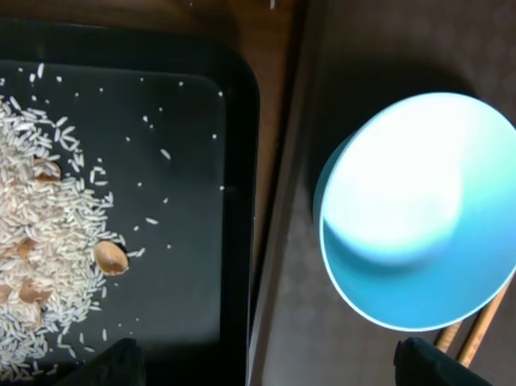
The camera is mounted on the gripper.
Measured sideways from the fingers, the position of the bowl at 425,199 is 3.8 inches to the right.
The black tray at 176,302 lies roughly 5.4 inches from the fingertips.
Moving straight along its axis, the tool tip reaches the level of the bowl after 5.9 inches.
